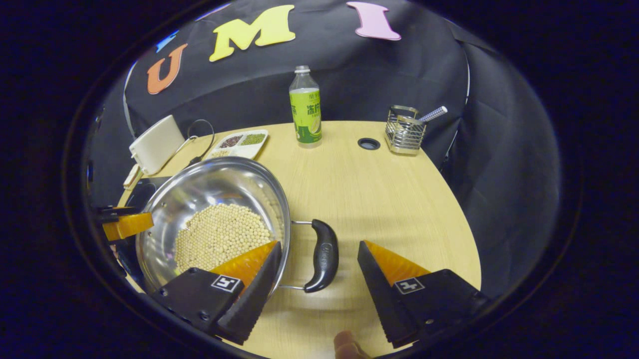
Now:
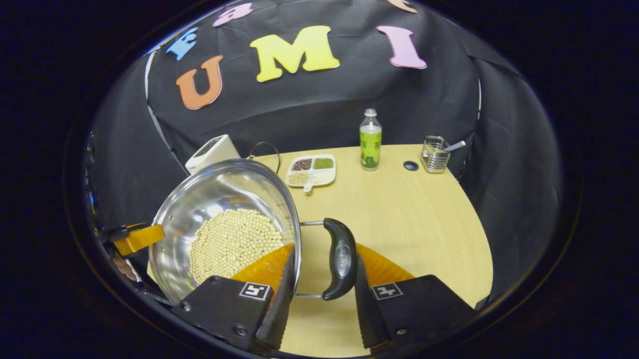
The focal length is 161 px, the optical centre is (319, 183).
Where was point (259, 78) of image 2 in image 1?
[212, 58]
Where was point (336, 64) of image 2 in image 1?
[292, 37]
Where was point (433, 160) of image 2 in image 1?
[402, 138]
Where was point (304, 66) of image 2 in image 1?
[257, 41]
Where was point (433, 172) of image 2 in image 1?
[401, 153]
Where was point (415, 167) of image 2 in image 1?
[375, 146]
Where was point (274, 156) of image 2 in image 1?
[210, 136]
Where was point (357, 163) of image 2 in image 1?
[295, 138]
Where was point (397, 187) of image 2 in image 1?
[338, 169]
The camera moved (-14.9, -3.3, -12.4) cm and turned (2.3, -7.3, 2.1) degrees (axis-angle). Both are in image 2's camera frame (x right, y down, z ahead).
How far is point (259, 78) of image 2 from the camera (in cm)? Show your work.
Same point in image 1: (212, 58)
Lens distortion: too large to triangulate
Depth by eye: about 51.9 cm
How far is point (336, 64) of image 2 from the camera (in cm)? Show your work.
Same point in image 1: (292, 37)
Lens distortion: too large to triangulate
Depth by eye: about 48.4 cm
